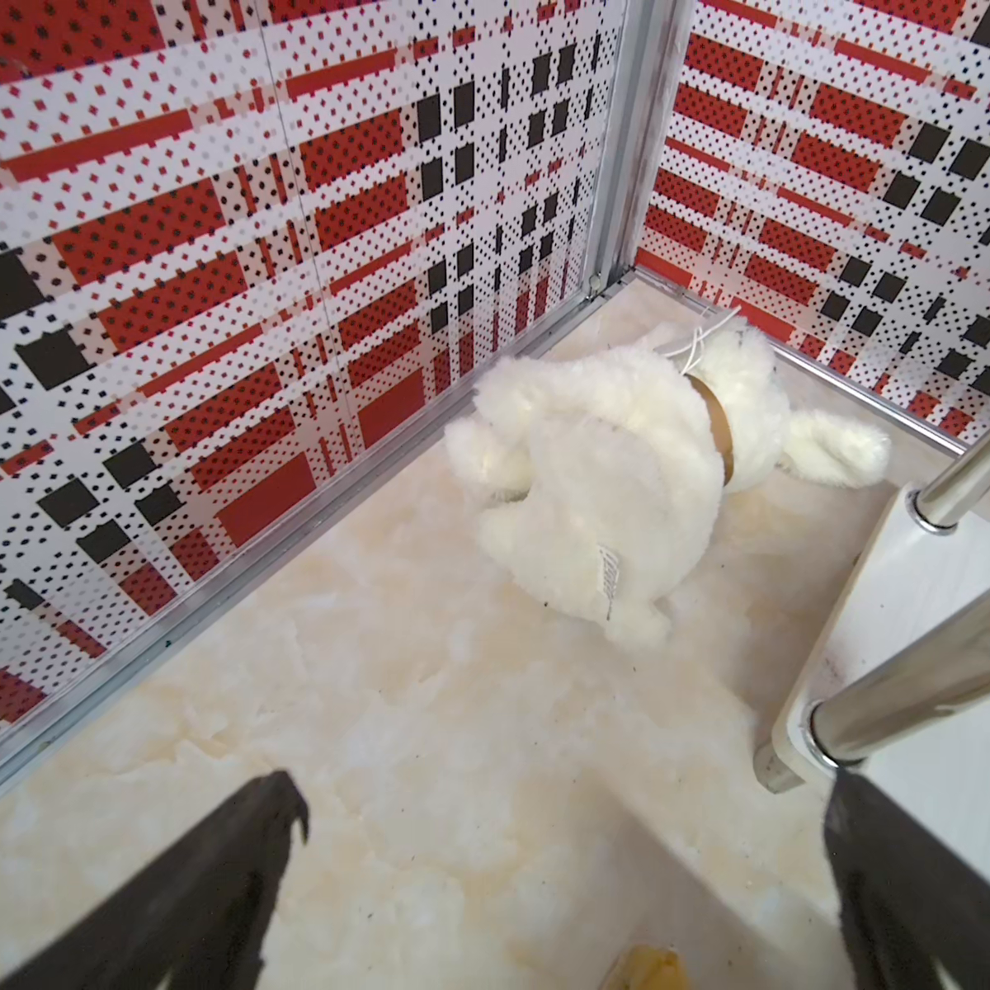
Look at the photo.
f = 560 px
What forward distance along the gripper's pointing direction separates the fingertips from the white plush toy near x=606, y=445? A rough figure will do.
19 cm more.
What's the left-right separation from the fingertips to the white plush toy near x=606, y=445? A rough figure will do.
About 3 cm right.
